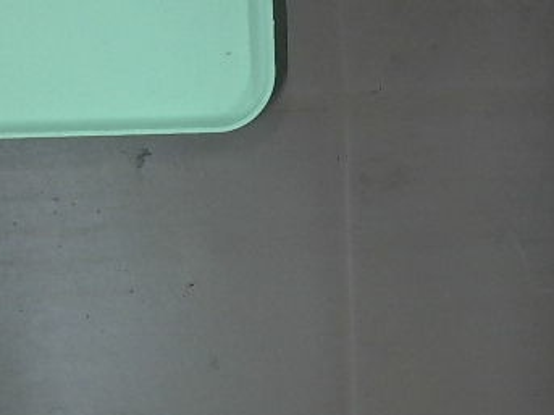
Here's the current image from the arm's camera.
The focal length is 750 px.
pixel column 71, row 372 distance to camera ... 18in.
pixel column 443, row 170 distance to camera ... 18in.
pixel column 131, row 301 distance to camera ... 18in.
